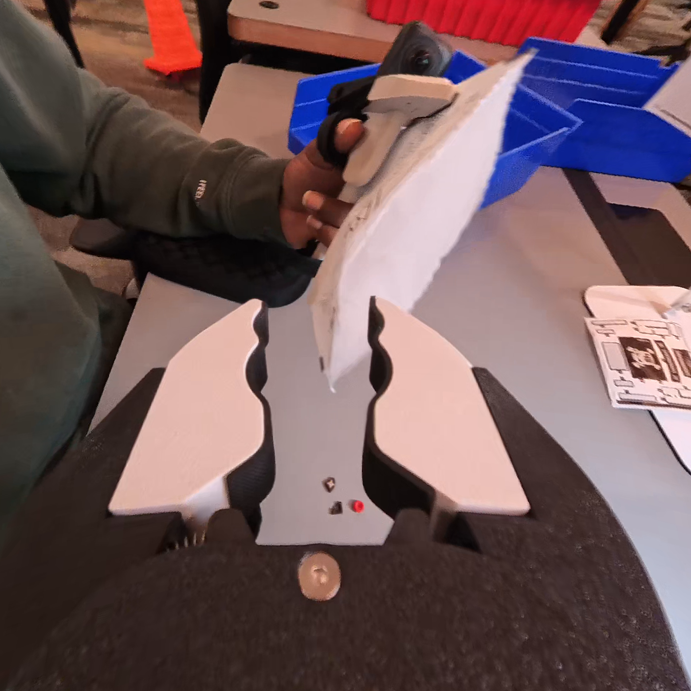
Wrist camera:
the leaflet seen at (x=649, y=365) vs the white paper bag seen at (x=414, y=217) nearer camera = The white paper bag.
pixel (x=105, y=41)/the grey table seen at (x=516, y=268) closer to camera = The grey table seen at (x=516, y=268).
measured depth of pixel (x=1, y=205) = 0.207 meters.
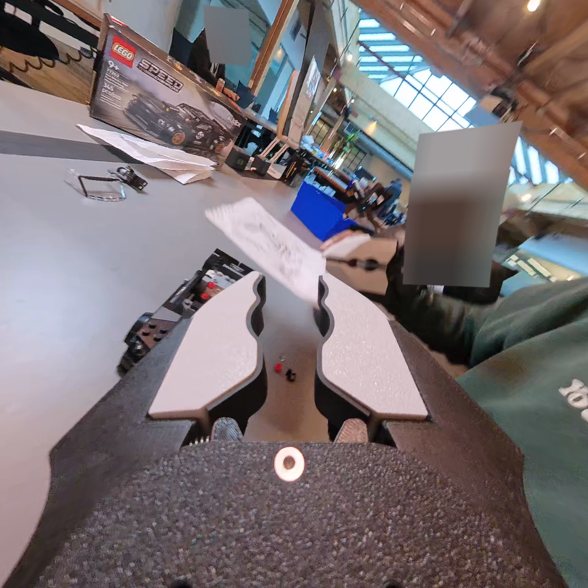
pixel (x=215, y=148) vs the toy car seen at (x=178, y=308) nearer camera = The toy car seen at (x=178, y=308).
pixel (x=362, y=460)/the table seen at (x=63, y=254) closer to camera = Pixel (x=362, y=460).
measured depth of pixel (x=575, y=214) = 4.444 meters.
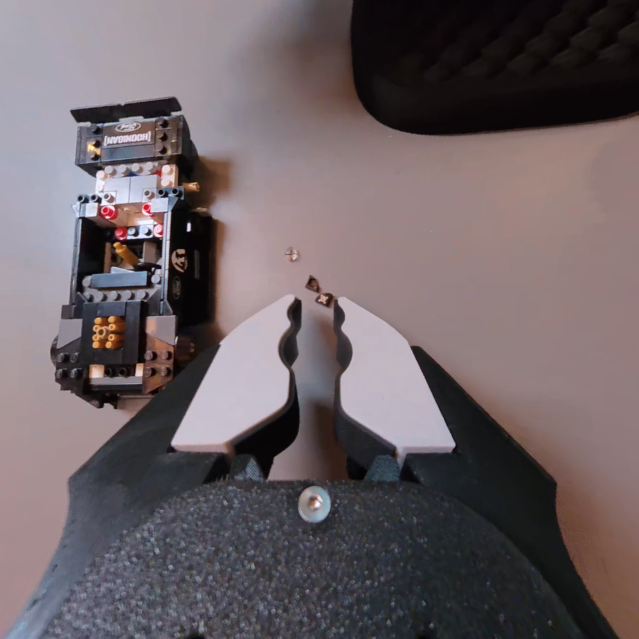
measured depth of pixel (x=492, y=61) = 0.141 meters.
